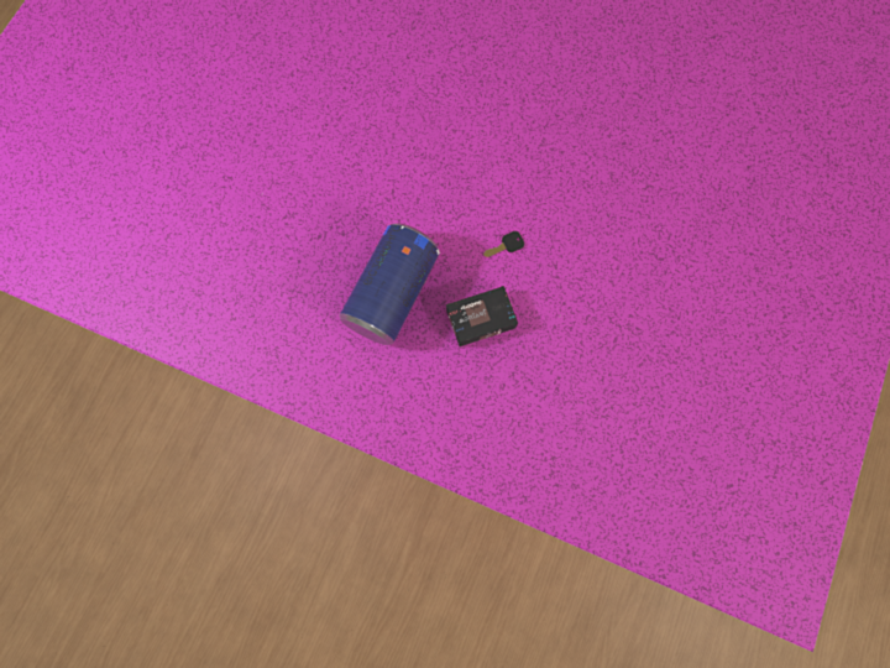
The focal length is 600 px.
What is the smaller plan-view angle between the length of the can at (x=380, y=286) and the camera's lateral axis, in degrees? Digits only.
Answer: 64
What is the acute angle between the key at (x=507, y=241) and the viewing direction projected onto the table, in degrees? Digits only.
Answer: 63
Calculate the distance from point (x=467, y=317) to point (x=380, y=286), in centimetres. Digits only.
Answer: 10
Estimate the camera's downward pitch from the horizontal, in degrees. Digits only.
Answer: 76
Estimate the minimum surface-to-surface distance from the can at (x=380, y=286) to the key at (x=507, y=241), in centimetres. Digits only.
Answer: 6
